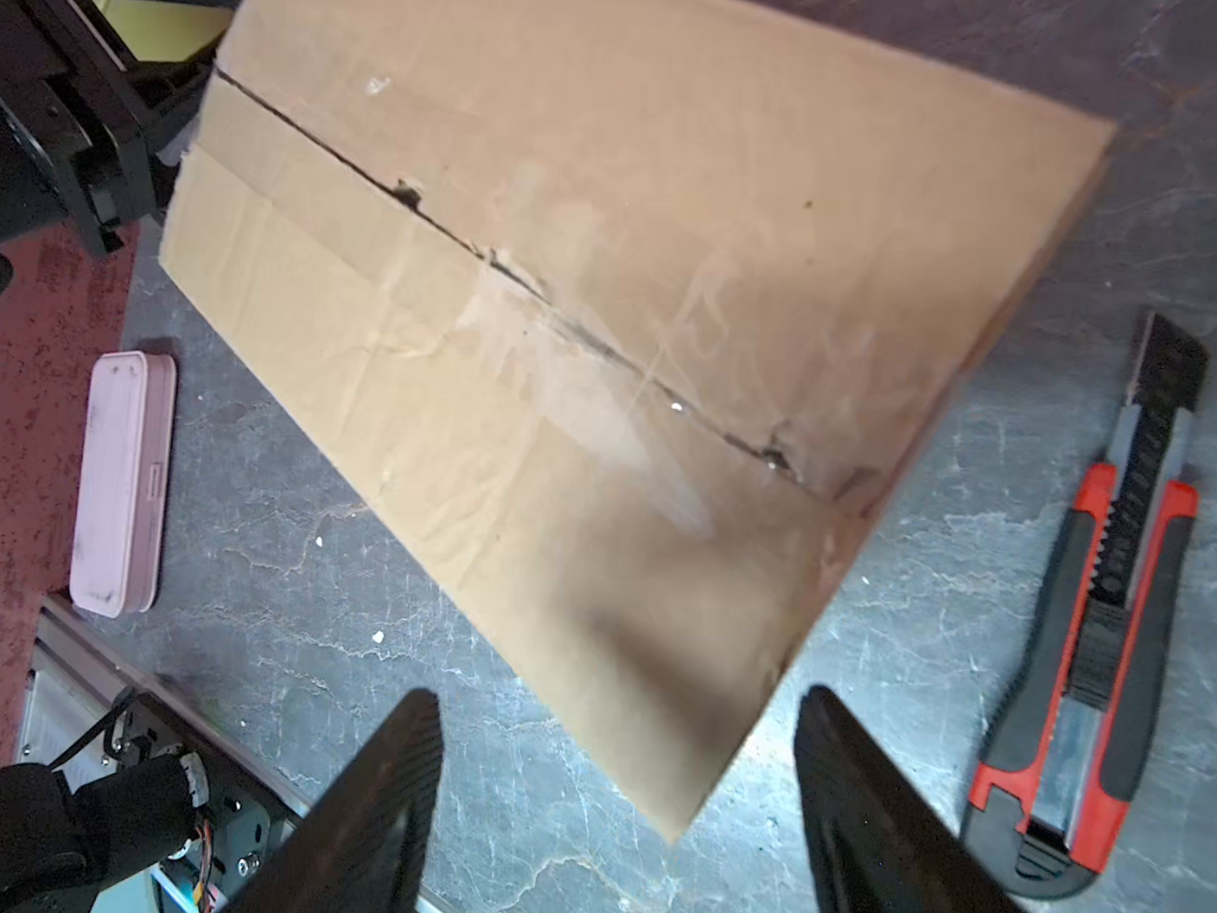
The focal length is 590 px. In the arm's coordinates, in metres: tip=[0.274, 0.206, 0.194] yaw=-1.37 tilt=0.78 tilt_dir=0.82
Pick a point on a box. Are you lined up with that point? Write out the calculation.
Box: at (598, 293)
Where the gripper would land if lowered straight down: (647, 693)
Gap right in the picture ≈ -0.007 m
Gap up in the picture ≈ 0.071 m
Picture right, in the arm's axes = (cos(yaw), sin(yaw)) = (cos(-1.37), sin(-1.37)) = (0.199, -0.980)
Picture up, in the arm's axes = (-sin(yaw), cos(yaw)) = (0.980, 0.199)
Move = gap right * picture right + gap up * picture up = -0.007 * (0.199, -0.980) + 0.071 * (0.980, 0.199) = (0.068, 0.021) m
New position = tip + move = (0.274, 0.206) + (0.068, 0.021) = (0.342, 0.227) m
Distance to move = sqrt(0.068^2 + 0.021^2) = 0.071 m
Lined up (within 0.02 m)? 0.071 >= 0.02, so no
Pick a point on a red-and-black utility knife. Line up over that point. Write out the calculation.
Red-and-black utility knife: at (1110, 607)
Where the gripper would land if lowered straight down: (647, 693)
Gap right in the picture ≈ 0.096 m
Gap up in the picture ≈ -0.003 m
Picture right, in the arm's axes = (cos(yaw), sin(yaw)) = (cos(-1.37), sin(-1.37)) = (0.199, -0.980)
Picture up, in the arm's axes = (-sin(yaw), cos(yaw)) = (0.980, 0.199)
Move = gap right * picture right + gap up * picture up = 0.096 * (0.199, -0.980) + (-0.003) * (0.980, 0.199) = (0.016, -0.095) m
New position = tip + move = (0.274, 0.206) + (0.016, -0.095) = (0.290, 0.111) m
Distance to move = sqrt(0.016^2 + (-0.095)^2) = 0.096 m
Already lined up (within 0.02 m)? 0.096 >= 0.02, so no
